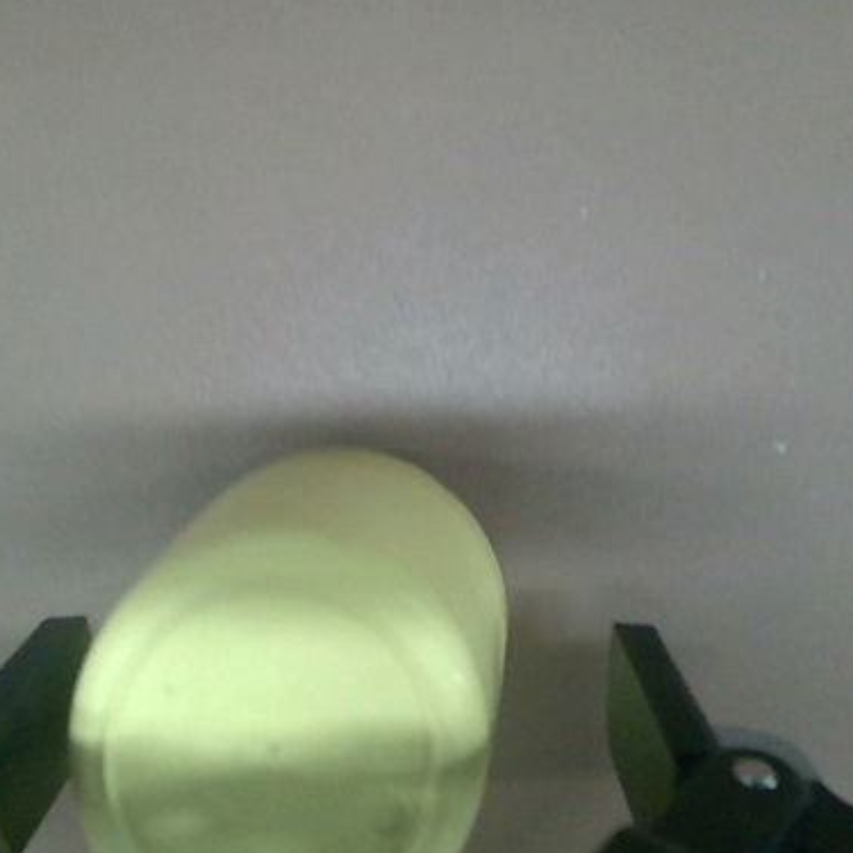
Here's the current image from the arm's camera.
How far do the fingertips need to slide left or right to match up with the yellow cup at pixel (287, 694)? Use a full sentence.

The left/right gap between the gripper fingers and the yellow cup at pixel (287, 694) measures 0.007 metres to the left.

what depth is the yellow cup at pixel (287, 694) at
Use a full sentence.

The image puts the yellow cup at pixel (287, 694) at a depth of 0.116 metres.

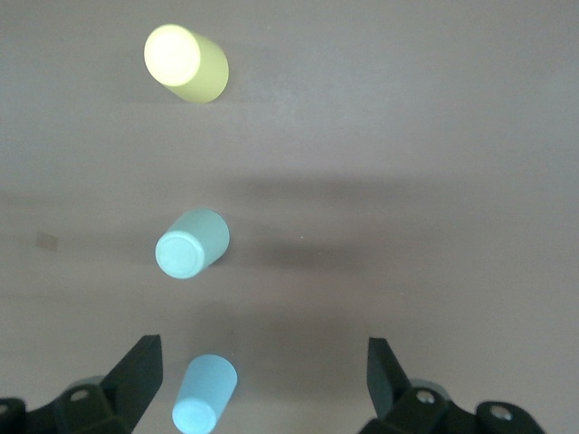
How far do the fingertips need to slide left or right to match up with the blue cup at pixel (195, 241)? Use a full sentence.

The left/right gap between the gripper fingers and the blue cup at pixel (195, 241) measures 0.091 metres to the left.

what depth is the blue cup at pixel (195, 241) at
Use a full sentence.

The image puts the blue cup at pixel (195, 241) at a depth of 0.378 metres.

